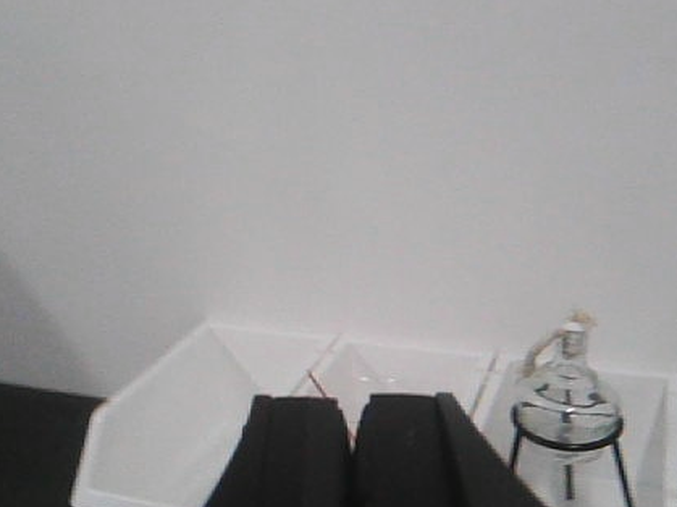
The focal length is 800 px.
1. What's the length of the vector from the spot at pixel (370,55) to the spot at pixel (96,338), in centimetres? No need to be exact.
Approx. 47 centimetres
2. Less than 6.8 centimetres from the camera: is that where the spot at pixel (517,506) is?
Nope
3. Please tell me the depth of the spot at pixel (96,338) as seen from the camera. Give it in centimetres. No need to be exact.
Approx. 93 centimetres
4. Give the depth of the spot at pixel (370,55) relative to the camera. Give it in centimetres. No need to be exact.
Approx. 69 centimetres
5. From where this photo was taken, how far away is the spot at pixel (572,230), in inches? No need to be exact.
Approx. 26 inches
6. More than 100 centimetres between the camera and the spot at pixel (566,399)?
Nope
